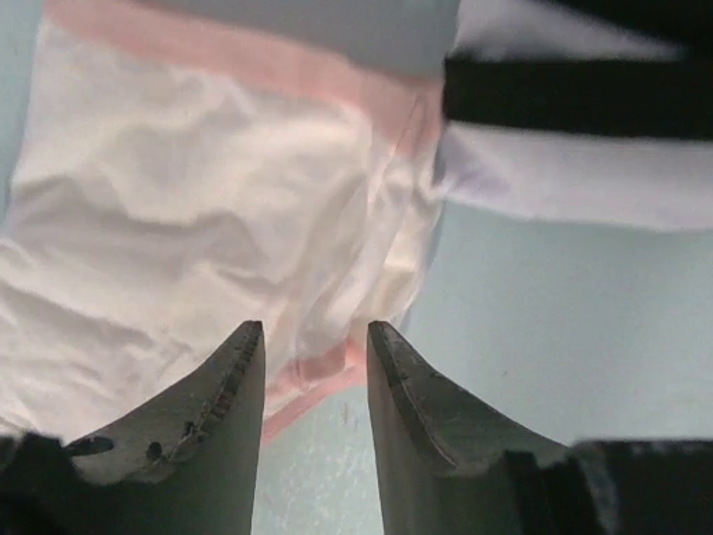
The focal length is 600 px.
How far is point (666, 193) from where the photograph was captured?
149mm

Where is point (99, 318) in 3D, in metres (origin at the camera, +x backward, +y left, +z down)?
(-0.225, 0.100, 0.020)

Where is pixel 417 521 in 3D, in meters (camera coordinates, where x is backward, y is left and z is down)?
(-0.073, -0.007, 0.031)

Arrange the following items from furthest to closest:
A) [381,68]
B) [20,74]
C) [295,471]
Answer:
[295,471], [20,74], [381,68]

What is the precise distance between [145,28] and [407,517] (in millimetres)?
180

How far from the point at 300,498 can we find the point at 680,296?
16.7 centimetres

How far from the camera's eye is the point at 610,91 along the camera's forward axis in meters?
0.14

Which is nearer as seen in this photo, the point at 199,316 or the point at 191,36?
the point at 191,36

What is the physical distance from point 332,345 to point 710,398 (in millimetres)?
127

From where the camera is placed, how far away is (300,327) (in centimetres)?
22.5

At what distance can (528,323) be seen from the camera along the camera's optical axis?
20.5 cm

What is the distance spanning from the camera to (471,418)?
8.7 centimetres

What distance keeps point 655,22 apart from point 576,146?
1.24 inches

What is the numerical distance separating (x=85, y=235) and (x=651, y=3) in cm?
20.2

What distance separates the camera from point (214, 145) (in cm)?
20.6

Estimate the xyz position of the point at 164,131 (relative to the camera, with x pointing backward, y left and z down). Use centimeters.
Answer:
(-20.7, 6.8, -4.8)

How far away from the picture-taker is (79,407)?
235 mm

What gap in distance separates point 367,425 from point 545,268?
9.2 centimetres

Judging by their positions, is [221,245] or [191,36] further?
[221,245]

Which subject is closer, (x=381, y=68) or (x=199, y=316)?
(x=381, y=68)

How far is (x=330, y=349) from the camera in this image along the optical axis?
0.741ft

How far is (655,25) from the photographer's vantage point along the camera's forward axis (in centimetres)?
13.4

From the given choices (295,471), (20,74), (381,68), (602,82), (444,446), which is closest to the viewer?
(444,446)
